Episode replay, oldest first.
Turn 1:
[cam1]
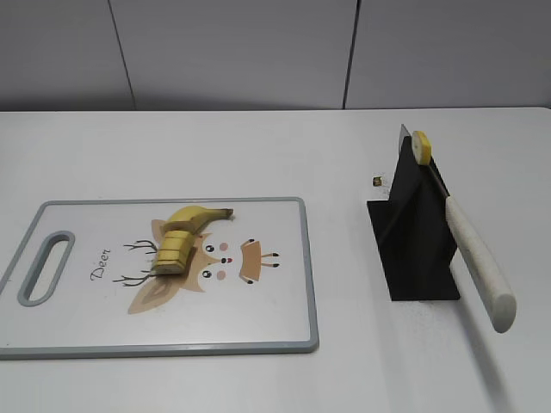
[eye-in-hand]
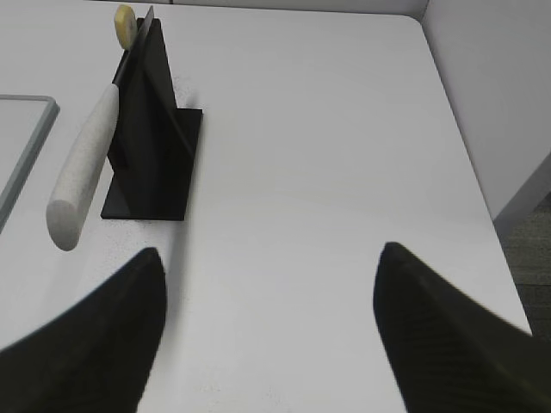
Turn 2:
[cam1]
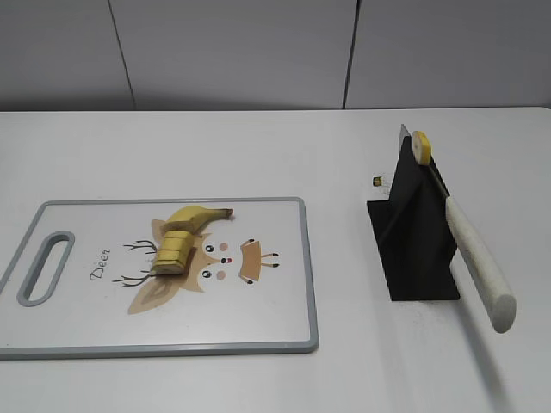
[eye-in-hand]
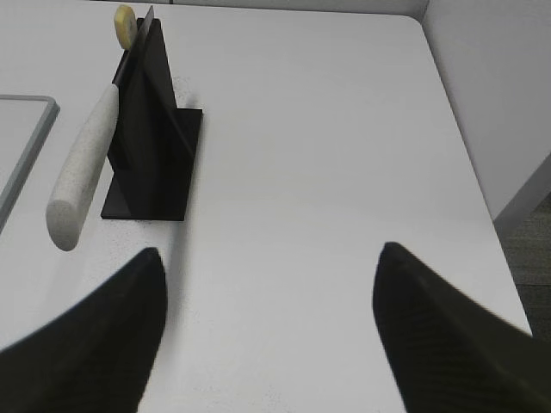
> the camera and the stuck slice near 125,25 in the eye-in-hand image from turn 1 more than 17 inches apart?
no
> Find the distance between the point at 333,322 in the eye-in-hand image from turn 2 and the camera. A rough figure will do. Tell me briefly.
Depth: 14 inches.
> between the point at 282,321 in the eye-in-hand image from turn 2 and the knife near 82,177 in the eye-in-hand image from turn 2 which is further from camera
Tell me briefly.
The point at 282,321 in the eye-in-hand image from turn 2 is the more distant one.
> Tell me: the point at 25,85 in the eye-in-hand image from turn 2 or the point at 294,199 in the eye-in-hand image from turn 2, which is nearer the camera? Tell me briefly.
The point at 294,199 in the eye-in-hand image from turn 2, it seems.
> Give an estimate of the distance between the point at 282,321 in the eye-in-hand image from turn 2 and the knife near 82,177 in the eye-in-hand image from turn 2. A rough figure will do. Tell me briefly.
Around 8 inches, point to point.
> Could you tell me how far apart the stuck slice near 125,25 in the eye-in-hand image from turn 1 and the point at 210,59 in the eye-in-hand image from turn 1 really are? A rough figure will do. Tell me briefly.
Just about 9 inches.
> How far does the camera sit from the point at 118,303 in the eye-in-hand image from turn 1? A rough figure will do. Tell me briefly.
Its depth is about 3 inches.
